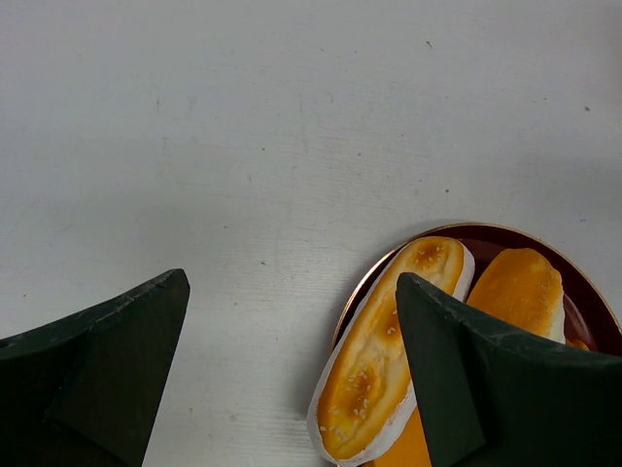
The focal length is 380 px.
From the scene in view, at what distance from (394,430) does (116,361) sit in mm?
219

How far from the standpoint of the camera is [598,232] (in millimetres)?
414

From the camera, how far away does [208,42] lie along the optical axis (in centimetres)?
38.2

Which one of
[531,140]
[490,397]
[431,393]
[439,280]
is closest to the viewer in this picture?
[490,397]

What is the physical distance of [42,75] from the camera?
34.8 centimetres

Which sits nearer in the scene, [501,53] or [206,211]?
[206,211]

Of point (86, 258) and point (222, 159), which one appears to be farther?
point (222, 159)

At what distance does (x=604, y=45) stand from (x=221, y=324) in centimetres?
56.4

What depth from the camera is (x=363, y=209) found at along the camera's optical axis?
372 millimetres

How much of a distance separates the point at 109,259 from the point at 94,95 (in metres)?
0.156

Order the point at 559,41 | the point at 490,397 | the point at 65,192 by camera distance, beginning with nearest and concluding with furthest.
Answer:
the point at 490,397 < the point at 65,192 < the point at 559,41

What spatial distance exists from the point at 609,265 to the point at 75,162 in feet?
1.797

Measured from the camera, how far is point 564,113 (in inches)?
17.30

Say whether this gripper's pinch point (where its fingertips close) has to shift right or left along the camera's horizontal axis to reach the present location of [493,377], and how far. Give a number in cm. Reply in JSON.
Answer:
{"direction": "right", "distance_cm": 4.4}

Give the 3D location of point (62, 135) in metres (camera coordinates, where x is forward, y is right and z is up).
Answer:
(0.340, -0.217, 0.091)

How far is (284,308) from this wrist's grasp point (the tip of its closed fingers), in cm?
19.7

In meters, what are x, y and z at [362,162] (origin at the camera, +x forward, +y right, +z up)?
(0.382, 0.059, 0.074)

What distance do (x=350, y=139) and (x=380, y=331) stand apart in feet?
0.645

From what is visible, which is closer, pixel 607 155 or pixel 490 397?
pixel 490 397

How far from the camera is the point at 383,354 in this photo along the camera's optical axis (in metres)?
0.274

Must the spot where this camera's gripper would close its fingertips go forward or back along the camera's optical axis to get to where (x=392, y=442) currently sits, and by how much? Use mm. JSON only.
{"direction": "forward", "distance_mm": 108}

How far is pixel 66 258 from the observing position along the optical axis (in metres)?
0.319

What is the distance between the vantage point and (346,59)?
0.405 meters

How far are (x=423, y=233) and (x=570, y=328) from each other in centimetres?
18.7

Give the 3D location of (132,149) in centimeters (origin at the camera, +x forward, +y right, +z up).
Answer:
(34.7, -15.6, 8.0)

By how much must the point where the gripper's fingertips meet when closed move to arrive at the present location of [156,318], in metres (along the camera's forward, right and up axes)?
(-0.032, -0.040, -0.008)

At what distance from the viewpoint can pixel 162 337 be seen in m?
0.123
